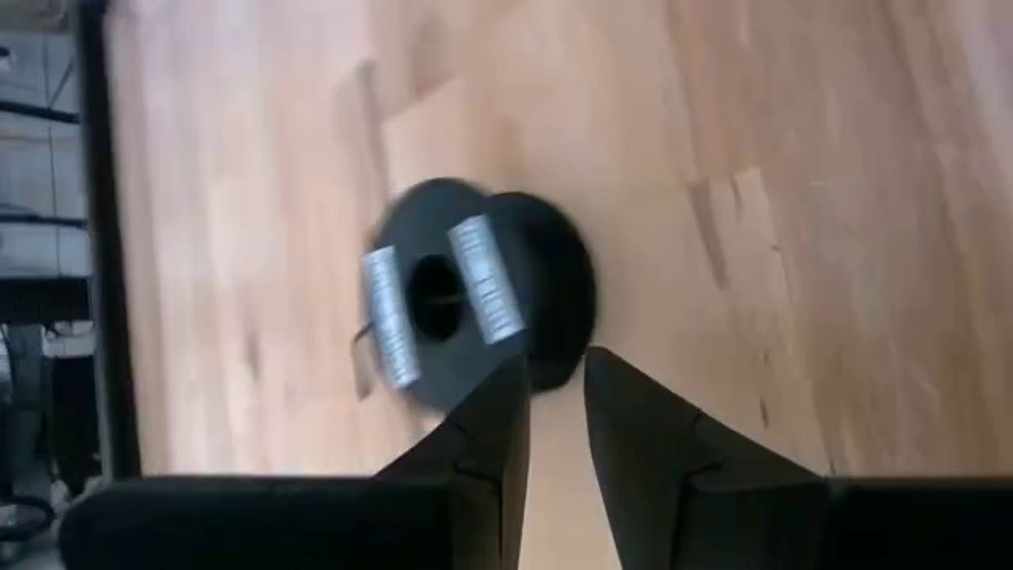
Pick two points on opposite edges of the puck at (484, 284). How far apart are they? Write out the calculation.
Actual size ≈ 7.0 cm
Edge pixels: (369, 309), (589, 263)
Size in the image = sqrt((589 - 369)^2 + (309 - 263)^2) = 225 px
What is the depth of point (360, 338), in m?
0.226
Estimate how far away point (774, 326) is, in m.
0.121
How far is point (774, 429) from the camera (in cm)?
12.1
